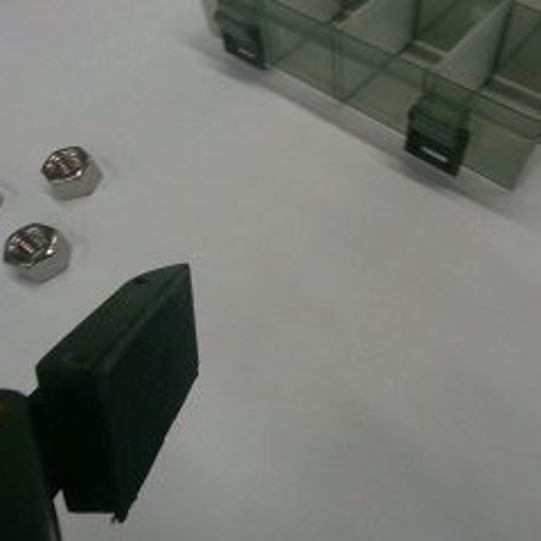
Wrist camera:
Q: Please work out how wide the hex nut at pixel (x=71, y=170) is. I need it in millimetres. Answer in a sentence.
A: The true width of the hex nut at pixel (x=71, y=170) is 20 mm.
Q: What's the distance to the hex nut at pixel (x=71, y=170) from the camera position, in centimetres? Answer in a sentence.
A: The depth of the hex nut at pixel (x=71, y=170) is 21.5 cm.
